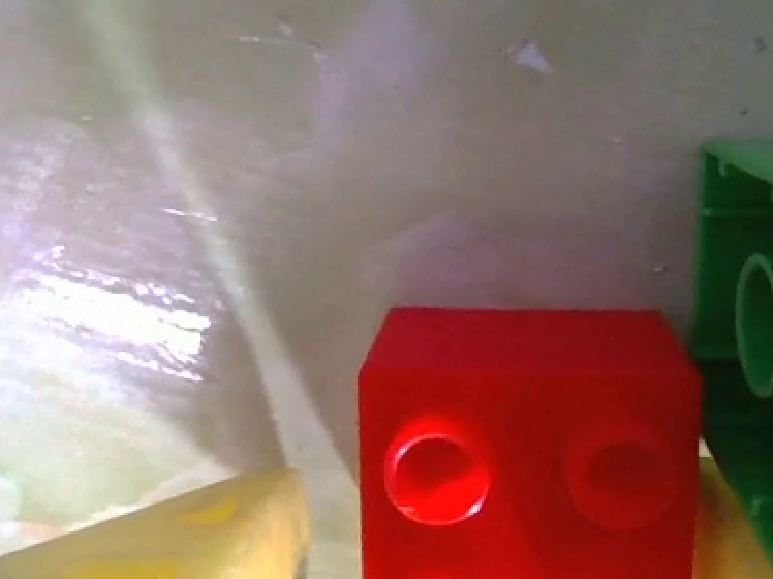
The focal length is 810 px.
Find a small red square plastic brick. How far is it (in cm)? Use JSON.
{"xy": [530, 484], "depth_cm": 7.2}
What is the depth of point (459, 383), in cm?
7.1
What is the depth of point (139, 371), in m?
0.095
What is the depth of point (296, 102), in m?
0.089
